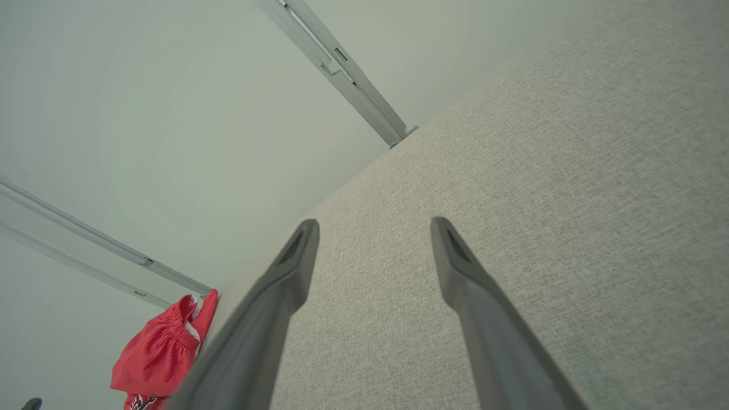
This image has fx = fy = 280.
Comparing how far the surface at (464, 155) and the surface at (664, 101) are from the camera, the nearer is the surface at (664, 101).
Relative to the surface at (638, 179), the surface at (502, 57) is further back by 0.475 metres.
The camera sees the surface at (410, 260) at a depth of 0.256 metres.
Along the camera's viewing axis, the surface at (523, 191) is 0.218 metres out.
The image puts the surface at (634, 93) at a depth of 0.203 metres.
